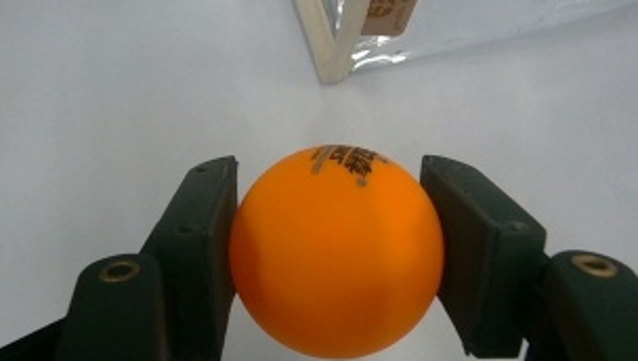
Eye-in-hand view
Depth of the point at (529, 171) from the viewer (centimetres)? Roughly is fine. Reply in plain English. Roughly 19 cm.
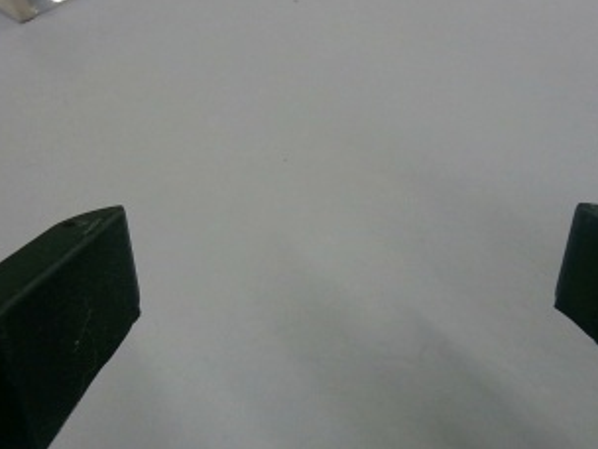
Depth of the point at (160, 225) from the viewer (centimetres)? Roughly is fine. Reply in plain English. Roughly 18 cm.
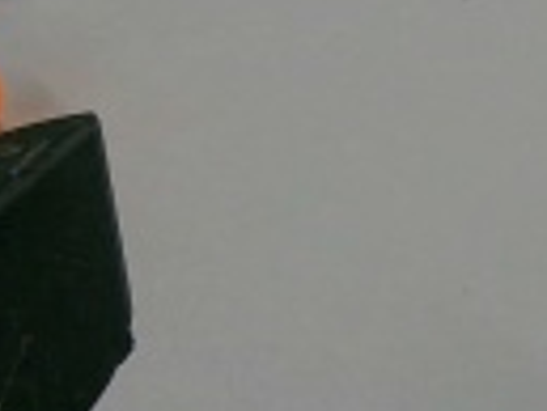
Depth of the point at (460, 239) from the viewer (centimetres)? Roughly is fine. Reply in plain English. Roughly 25 cm.
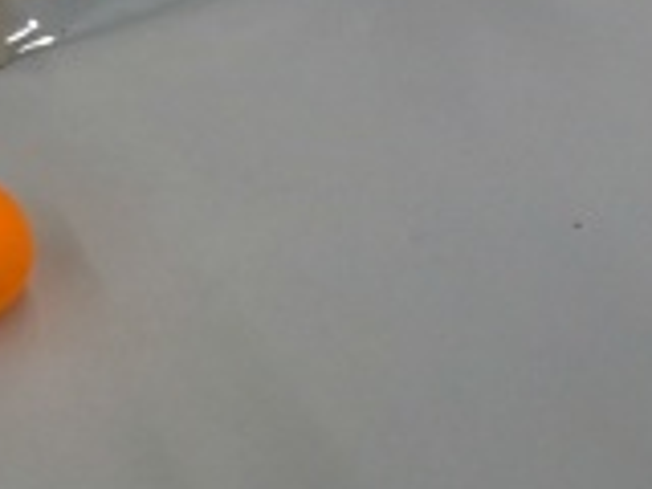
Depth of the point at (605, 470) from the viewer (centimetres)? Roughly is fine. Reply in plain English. Roughly 23 cm.
